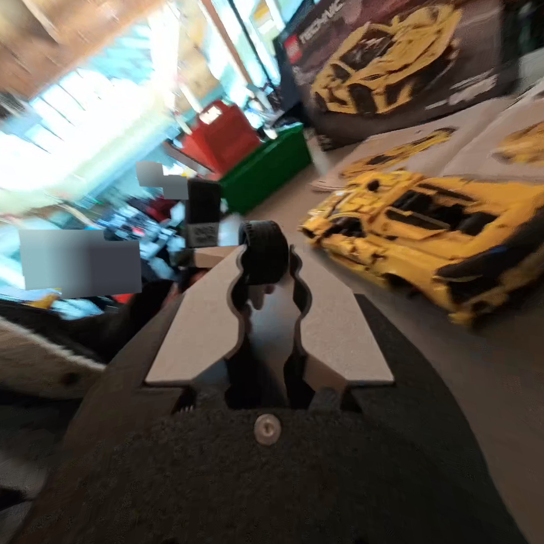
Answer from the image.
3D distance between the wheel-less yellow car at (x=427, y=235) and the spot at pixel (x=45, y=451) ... 40 cm
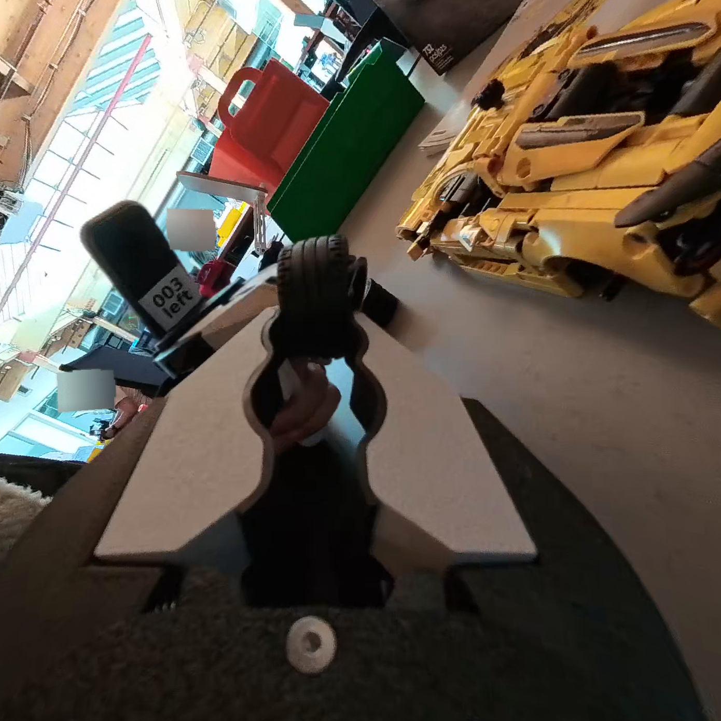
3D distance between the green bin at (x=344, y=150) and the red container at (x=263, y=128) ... 60 cm
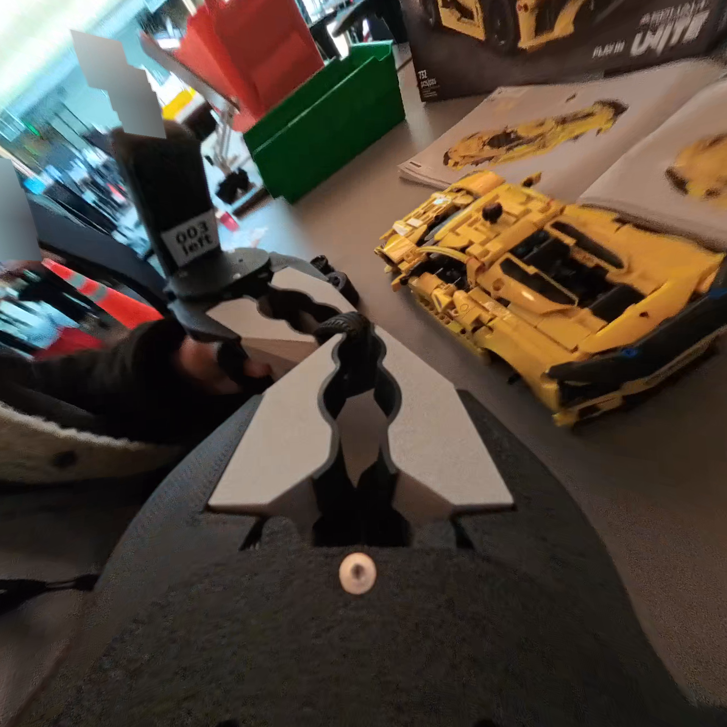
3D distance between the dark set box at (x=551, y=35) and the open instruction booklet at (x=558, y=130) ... 14 cm
